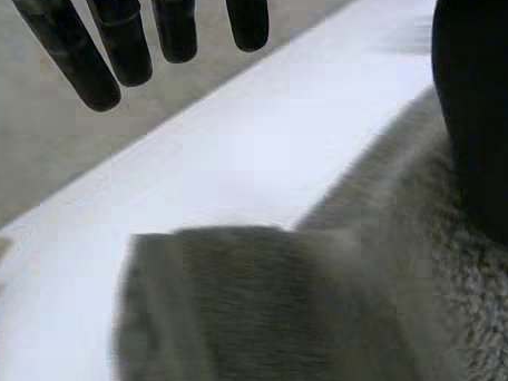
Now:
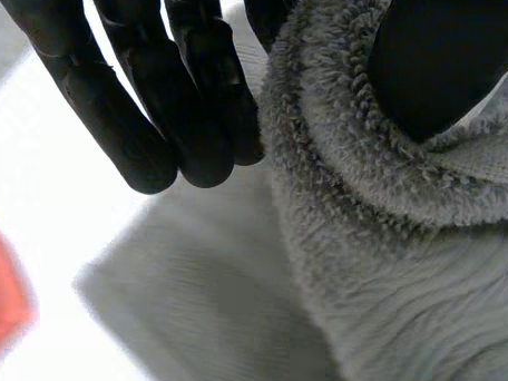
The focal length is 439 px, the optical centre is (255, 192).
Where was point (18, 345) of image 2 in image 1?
out of view
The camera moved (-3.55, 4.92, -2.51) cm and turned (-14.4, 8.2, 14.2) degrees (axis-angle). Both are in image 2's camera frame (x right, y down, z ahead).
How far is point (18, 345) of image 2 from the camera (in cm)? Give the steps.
Match in image 1: out of view, so can't triangulate
Estimated depth ~ 28.9 cm
